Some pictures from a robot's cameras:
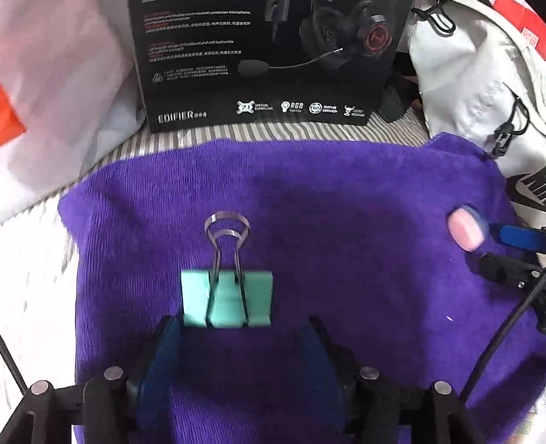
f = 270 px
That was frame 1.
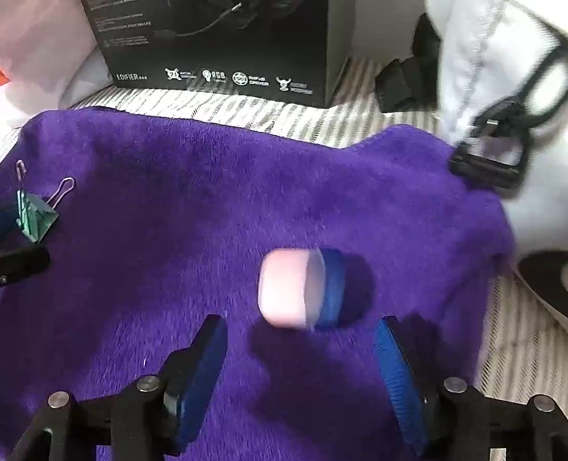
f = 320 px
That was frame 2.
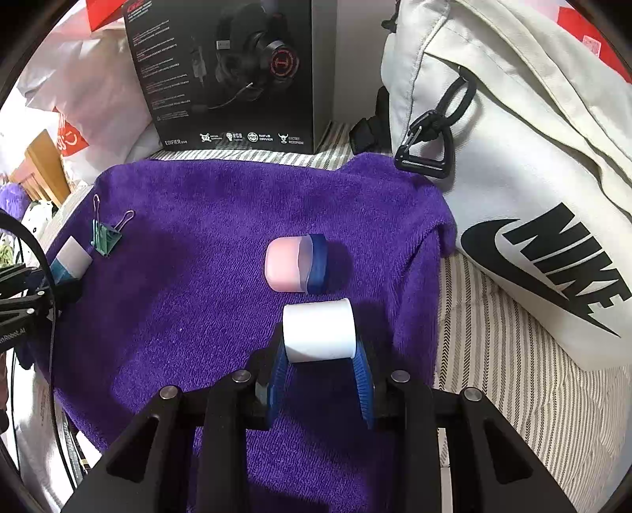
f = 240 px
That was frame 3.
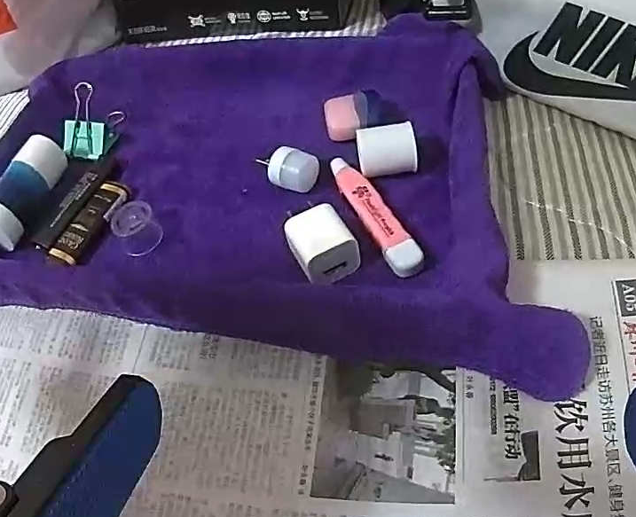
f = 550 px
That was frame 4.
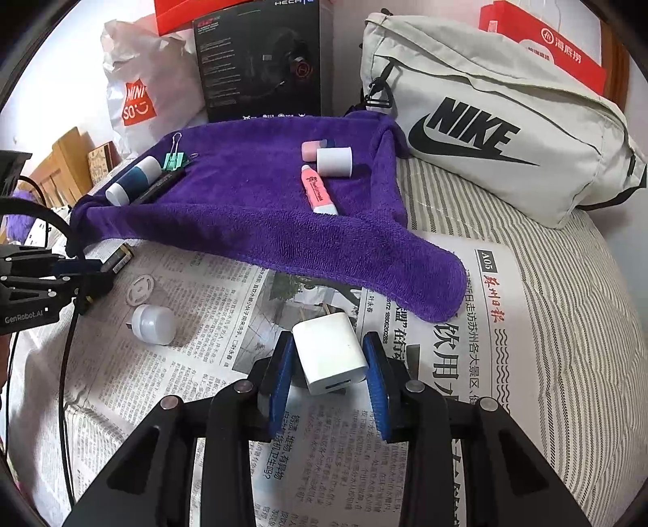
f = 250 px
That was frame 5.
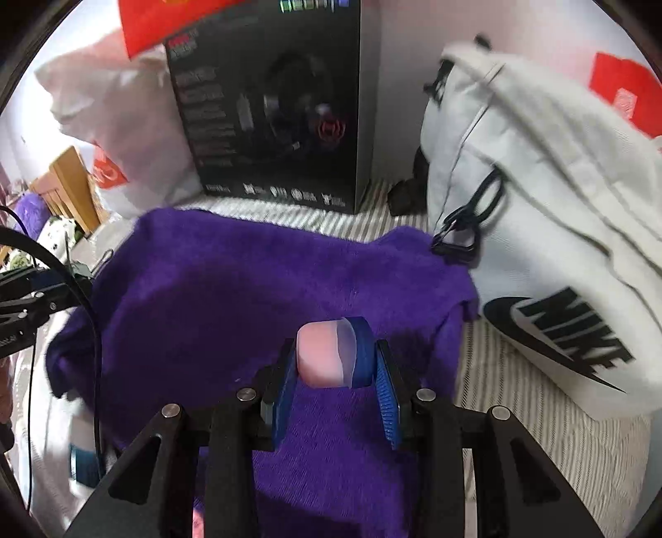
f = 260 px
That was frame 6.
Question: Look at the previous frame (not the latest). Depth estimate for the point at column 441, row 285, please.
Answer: I'd estimate 12.1 cm.

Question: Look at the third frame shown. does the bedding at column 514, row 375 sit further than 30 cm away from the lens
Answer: No

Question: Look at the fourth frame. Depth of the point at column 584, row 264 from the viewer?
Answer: 25.6 cm.

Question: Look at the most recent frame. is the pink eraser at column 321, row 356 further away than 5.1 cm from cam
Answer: Yes

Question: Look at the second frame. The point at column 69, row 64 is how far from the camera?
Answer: Roughly 22.0 cm from the viewpoint.

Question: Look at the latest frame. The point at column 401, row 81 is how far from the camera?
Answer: Looks like 20.5 cm.

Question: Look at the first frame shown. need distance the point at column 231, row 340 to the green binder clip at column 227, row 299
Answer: About 2.1 cm.

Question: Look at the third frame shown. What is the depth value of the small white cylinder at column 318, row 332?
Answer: Roughly 10.3 cm.

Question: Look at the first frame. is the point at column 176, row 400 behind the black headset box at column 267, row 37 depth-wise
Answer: No

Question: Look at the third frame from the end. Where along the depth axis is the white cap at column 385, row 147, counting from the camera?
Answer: It's roughly 29.4 cm from the lens.

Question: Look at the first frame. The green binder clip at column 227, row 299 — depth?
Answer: Estimated at 11.3 cm.

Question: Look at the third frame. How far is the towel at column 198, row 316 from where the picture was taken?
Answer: 13.2 cm from the camera.

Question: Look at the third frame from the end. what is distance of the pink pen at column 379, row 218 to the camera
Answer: The pink pen at column 379, row 218 sits about 27.8 cm away.

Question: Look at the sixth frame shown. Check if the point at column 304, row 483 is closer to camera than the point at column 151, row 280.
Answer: Yes

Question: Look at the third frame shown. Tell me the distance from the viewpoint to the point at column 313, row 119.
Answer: Approximately 19.2 cm.

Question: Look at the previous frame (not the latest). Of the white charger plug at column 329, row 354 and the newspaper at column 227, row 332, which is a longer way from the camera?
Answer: The newspaper is deeper.

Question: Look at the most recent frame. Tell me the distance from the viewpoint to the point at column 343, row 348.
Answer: It's roughly 10.9 cm from the lens.

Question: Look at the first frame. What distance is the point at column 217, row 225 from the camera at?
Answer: I'd estimate 14.8 cm.

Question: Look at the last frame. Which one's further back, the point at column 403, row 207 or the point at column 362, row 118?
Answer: It would be the point at column 403, row 207.

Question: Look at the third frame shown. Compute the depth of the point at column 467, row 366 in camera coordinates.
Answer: Close to 11.9 cm.

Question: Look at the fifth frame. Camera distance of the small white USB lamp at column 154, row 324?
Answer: 11.2 cm from the camera.

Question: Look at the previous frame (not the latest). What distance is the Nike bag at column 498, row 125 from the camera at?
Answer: Approximately 16.4 cm.

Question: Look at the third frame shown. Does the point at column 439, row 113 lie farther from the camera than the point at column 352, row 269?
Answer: No

